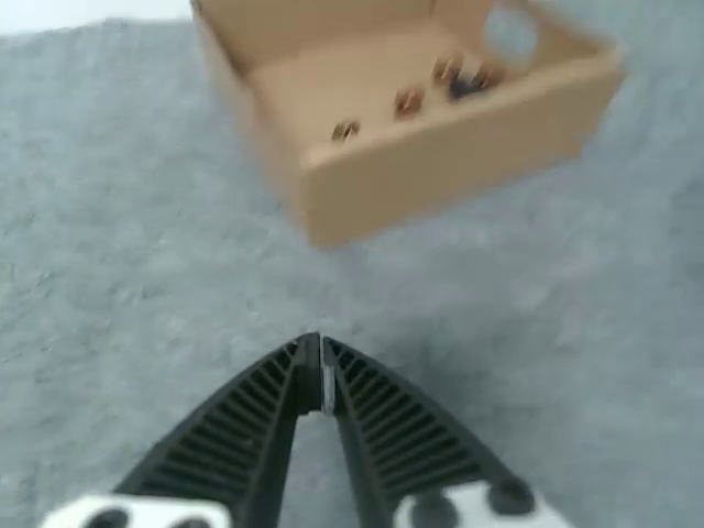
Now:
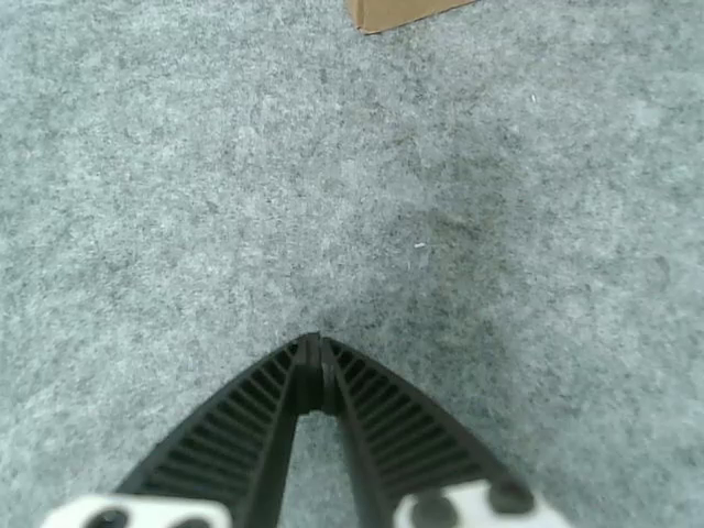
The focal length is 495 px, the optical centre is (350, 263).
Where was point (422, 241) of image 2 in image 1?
hidden
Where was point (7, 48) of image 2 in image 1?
[58, 292]
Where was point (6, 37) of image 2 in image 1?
[58, 284]
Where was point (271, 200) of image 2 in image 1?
hidden
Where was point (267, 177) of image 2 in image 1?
hidden
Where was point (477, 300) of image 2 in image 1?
hidden
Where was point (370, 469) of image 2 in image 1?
on the gripper
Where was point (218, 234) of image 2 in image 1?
hidden
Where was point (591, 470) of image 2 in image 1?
out of view
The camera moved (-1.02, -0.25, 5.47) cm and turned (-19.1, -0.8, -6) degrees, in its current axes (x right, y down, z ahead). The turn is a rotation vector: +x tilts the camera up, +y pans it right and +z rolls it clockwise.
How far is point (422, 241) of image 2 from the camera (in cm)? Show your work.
Same point in image 1: hidden, so can't triangulate
Depth by eye ≈ 16.8 cm
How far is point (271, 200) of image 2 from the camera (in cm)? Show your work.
Same point in image 1: hidden, so can't triangulate
Depth by eye ≈ 17.0 cm
